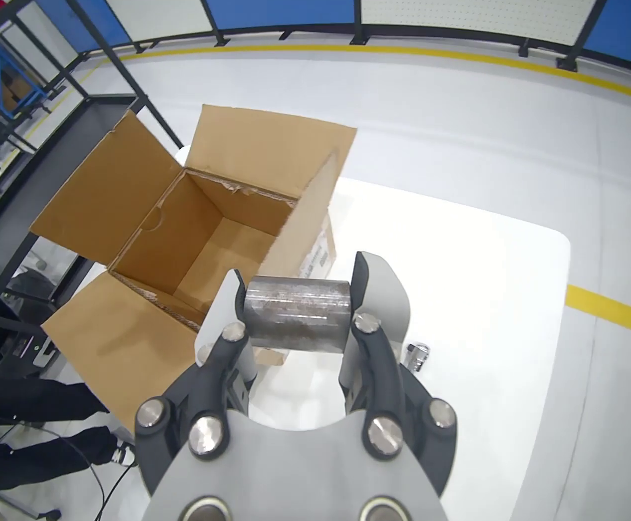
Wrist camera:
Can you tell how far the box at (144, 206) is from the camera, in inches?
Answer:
About 16.0 in.
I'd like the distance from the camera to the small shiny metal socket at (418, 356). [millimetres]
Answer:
About 372 mm.
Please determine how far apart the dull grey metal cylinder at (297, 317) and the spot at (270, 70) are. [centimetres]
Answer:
About 246.6 cm.
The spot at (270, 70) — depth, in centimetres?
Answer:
About 193.6 cm.
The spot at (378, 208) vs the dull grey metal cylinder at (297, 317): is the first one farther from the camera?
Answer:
Yes.
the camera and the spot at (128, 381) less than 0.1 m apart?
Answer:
No.
